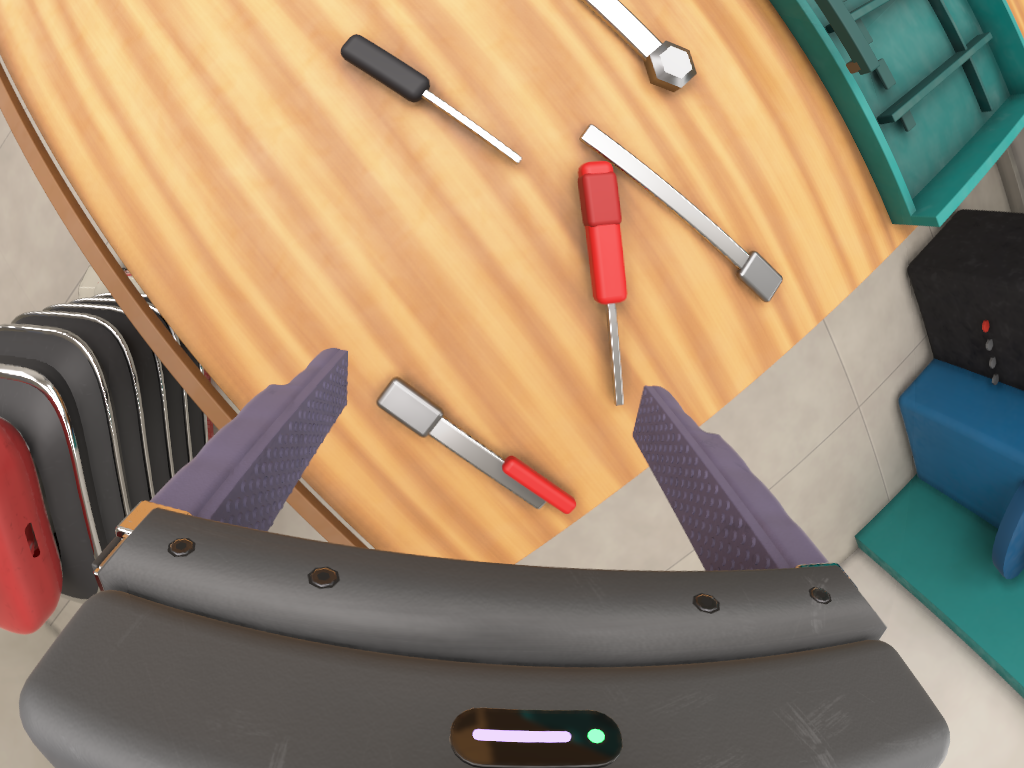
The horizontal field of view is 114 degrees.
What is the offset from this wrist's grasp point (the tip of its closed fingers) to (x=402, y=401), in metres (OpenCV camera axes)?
(-0.094, 0.012, 0.256)

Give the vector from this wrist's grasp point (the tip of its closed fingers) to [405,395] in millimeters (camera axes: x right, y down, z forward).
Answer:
(-91, 6, 255)

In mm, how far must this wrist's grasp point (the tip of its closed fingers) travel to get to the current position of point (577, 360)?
288

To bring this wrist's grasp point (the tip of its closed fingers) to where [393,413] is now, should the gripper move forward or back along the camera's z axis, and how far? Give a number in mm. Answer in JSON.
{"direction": "forward", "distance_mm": 259}

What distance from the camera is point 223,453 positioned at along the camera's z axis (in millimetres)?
111

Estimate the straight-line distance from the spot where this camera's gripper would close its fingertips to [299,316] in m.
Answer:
0.311

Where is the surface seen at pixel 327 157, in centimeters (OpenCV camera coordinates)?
(-16.5, -20.3, 40.9)

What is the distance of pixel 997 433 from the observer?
1.005 meters

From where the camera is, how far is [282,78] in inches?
15.00

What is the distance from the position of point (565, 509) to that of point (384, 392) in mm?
214

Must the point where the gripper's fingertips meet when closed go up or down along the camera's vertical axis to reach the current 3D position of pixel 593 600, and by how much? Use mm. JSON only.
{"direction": "down", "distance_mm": 28}

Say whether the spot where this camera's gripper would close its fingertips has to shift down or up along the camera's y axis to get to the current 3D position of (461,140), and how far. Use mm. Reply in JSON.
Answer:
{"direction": "up", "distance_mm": 220}

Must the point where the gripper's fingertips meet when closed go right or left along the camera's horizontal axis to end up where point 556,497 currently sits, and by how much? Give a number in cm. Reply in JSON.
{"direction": "right", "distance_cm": 5.1}

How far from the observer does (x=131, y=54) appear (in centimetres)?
34.4

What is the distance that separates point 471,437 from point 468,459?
0.074 feet

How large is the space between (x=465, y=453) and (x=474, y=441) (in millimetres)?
15

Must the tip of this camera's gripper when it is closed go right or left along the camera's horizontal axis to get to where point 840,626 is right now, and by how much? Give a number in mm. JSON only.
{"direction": "right", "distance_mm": 62}

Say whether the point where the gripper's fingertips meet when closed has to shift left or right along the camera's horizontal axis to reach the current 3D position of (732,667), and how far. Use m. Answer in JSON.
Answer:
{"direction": "right", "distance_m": 0.037}

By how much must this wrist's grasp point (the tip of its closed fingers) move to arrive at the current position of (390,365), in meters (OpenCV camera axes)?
(-0.106, -0.022, 0.260)

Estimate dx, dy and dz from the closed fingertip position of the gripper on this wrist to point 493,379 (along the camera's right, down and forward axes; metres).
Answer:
(-0.010, -0.009, 0.275)
